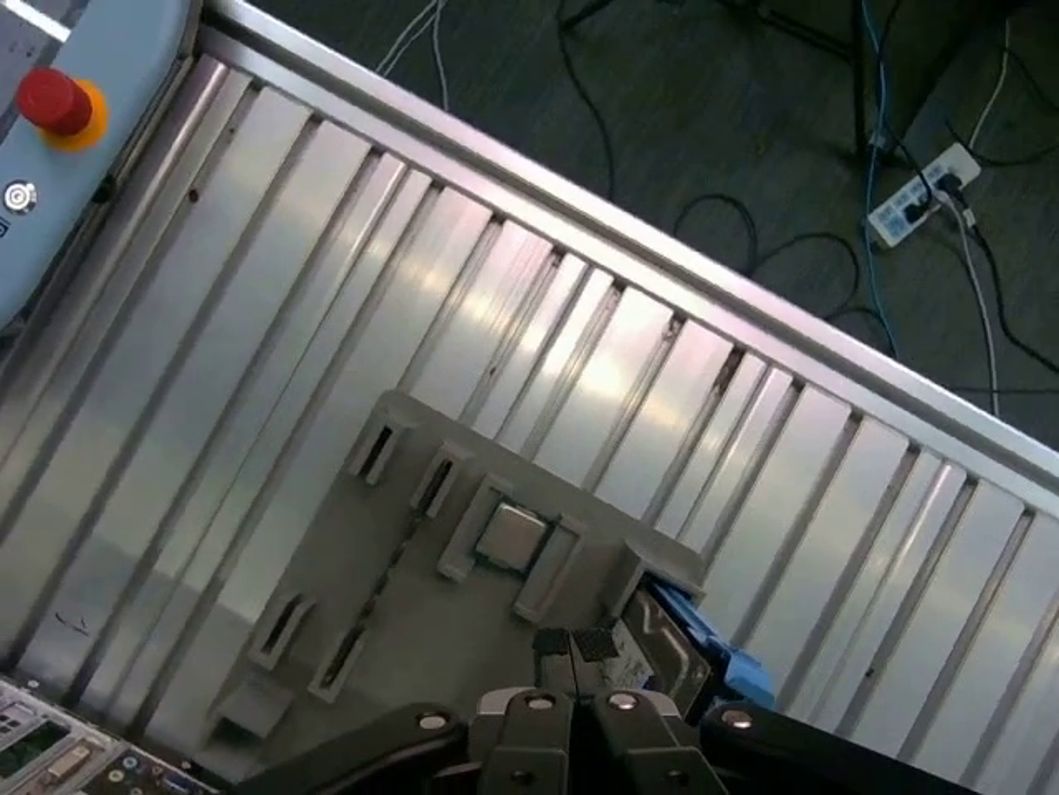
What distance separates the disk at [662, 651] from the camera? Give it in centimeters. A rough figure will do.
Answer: It's about 26 cm away.
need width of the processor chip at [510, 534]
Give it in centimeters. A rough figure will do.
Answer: Best guess: 3 cm.
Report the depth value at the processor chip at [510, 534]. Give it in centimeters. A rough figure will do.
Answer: It's 36 cm away.
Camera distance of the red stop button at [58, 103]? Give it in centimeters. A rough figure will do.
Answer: 31 cm from the camera.
